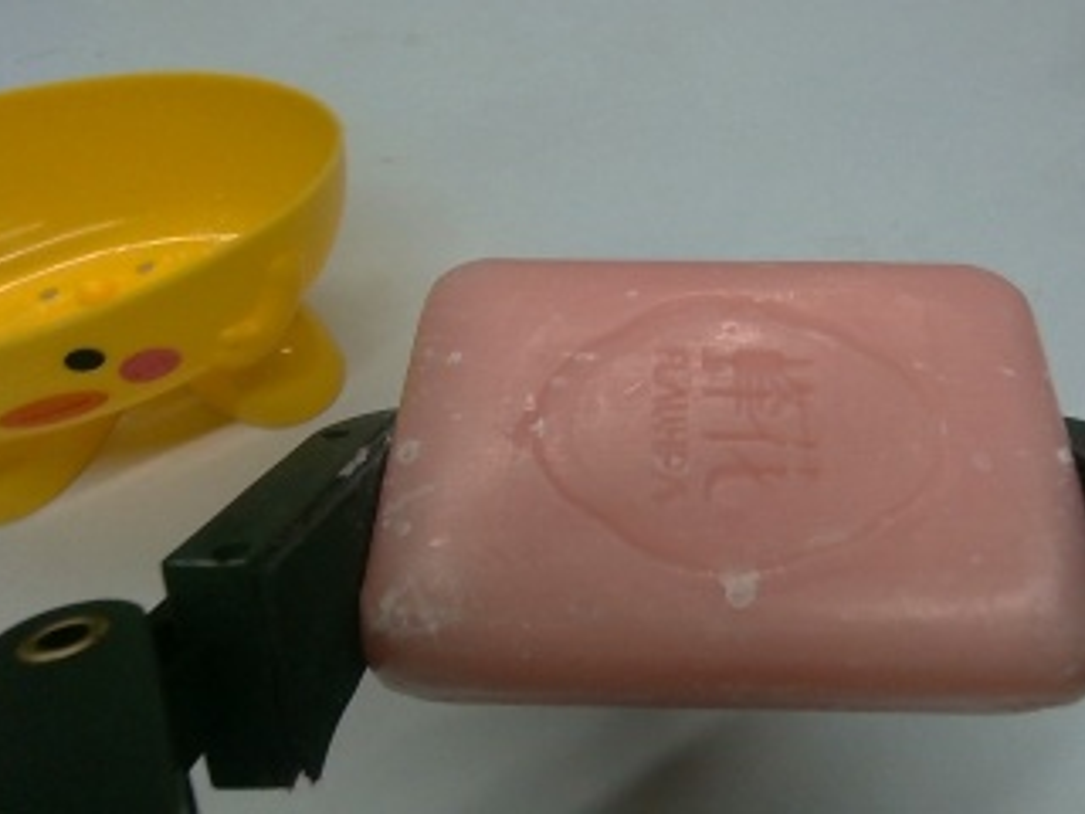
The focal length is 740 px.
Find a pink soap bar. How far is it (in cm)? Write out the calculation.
Pixel: (734, 496)
Edges: (389, 480), (1077, 489)
Apparent span = sqrt((1077 - 389)^2 + (489 - 480)^2) = 688 px
Physical span: about 7.1 cm
Depth = focal length * physical span / apparent span = 740 * 7.1 / 688 = 7.6 cm
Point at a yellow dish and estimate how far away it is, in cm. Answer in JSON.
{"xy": [130, 195], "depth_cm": 16.8}
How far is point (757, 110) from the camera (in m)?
0.245
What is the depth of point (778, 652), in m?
0.068
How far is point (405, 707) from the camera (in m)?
0.139
